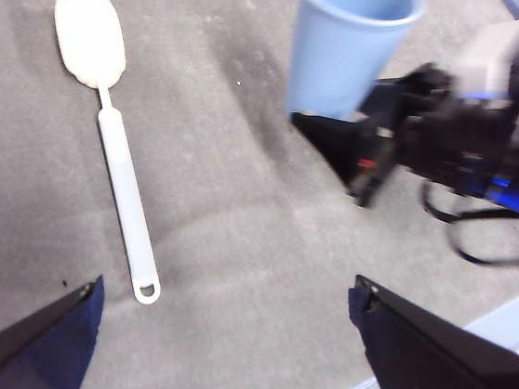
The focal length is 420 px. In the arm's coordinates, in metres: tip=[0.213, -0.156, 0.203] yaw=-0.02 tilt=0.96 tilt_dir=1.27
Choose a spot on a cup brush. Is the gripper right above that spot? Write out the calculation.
Cup brush: at (120, 176)
Where the gripper would land: (122, 383)
Offset right in the image ≈ -0.025 m
Offset up in the image ≈ 0.150 m
Image right, in the arm's axes = (cos(yaw), sin(yaw)) = (cos(-0.02), sin(-0.02)) = (1.000, -0.020)
Image up, in the arm's axes = (-sin(yaw), cos(yaw)) = (0.020, 1.000)
Move = offset right * image right + offset up * image up = -0.025 * (1.000, -0.020) + 0.150 * (0.020, 1.000) = (-0.022, 0.150) m
Goal = tip + move = (0.213, -0.156) + (-0.022, 0.150) = (0.191, -0.006) m
Length of the move = sqrt((-0.022)^2 + 0.150^2) = 0.152 m
Lined up (within 0.02 m)? 0.152 >= 0.02, so no
